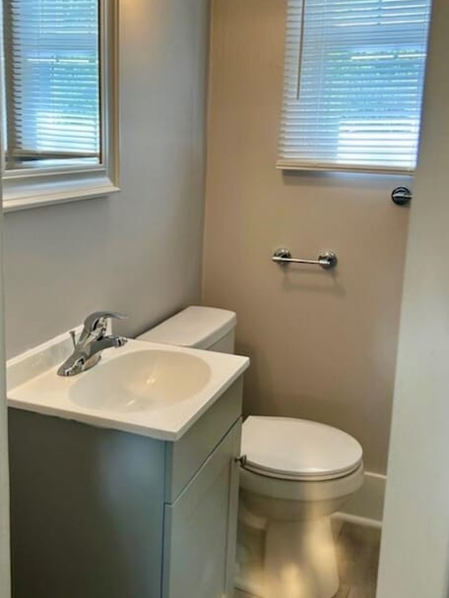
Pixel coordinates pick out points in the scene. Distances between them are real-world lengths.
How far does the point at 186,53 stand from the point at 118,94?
0.54 metres

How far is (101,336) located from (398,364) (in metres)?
1.07

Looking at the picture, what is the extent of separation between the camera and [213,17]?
2310 millimetres

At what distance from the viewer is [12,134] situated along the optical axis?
133 cm

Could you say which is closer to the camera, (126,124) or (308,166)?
(126,124)

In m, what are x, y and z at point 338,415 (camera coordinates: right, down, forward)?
(0.44, 0.45, 2.48)

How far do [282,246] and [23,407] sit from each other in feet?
4.33

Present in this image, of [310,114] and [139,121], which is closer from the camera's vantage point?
[139,121]

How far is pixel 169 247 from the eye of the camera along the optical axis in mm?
2201

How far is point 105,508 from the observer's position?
1.38m

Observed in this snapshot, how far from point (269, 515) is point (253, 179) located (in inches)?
47.5

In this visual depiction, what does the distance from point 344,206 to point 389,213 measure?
16 cm

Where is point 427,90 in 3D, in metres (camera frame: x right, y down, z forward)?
(0.19, -0.20, 0.58)

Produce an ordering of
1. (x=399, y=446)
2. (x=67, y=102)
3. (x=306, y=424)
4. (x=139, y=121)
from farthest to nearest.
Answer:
(x=306, y=424), (x=139, y=121), (x=67, y=102), (x=399, y=446)

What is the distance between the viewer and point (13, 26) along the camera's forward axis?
1.30 meters

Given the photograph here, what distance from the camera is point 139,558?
138 centimetres

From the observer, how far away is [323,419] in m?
2.50

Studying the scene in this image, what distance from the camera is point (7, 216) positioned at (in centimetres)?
133

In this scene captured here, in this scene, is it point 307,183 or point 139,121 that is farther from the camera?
point 307,183

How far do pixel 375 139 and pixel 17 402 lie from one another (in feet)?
4.99

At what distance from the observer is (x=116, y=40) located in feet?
5.41

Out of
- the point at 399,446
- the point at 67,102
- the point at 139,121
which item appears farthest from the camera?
the point at 139,121

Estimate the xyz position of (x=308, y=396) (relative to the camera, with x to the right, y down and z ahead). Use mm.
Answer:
(331, 384, 2505)
